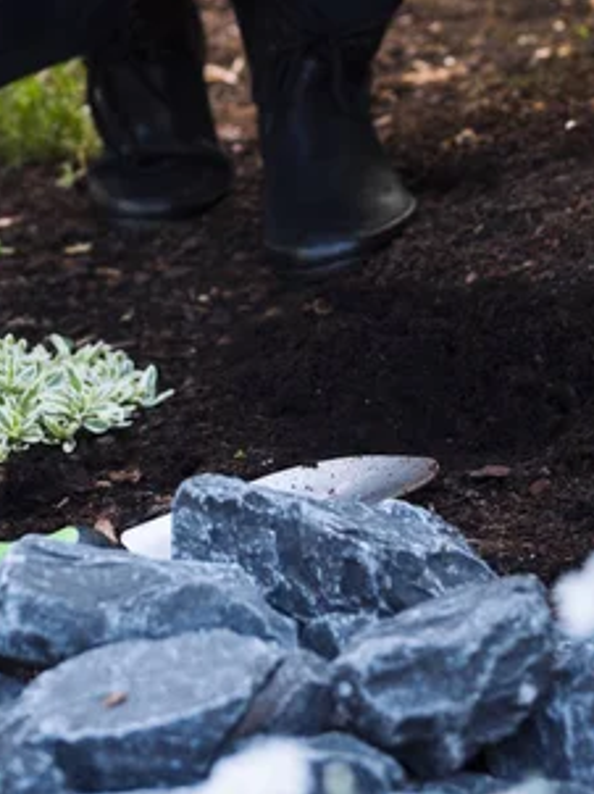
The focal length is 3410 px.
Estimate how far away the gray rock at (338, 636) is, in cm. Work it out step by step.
Opposite edges: (317, 655), (366, 613)
True span ≈ 3.1 cm
Apparent span = sqrt((366 - 317)^2 + (655 - 613)^2) = 65 px
Depth = focal length * true span / apparent span = 3410 * 3.1 / 65 = 162.6 cm
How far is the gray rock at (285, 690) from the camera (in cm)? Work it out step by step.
Opposite edges: (244, 714), (331, 714)
True span ≈ 3.9 cm
Apparent span = 331 - 244 = 87 px
Depth = focal length * true span / apparent span = 3410 * 3.9 / 87 = 152.9 cm
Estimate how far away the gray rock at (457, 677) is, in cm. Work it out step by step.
Opposite edges: (330, 677), (550, 677)
True span ≈ 9.8 cm
Apparent span = 550 - 330 = 220 px
Depth = focal length * true span / apparent span = 3410 * 9.8 / 220 = 151.9 cm
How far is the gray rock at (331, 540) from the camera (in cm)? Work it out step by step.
Opposite edges: (172, 530), (490, 574)
True span ≈ 15.8 cm
Apparent span = sqrt((490 - 172)^2 + (574 - 530)^2) = 321 px
Depth = focal length * true span / apparent span = 3410 * 15.8 / 321 = 167.8 cm
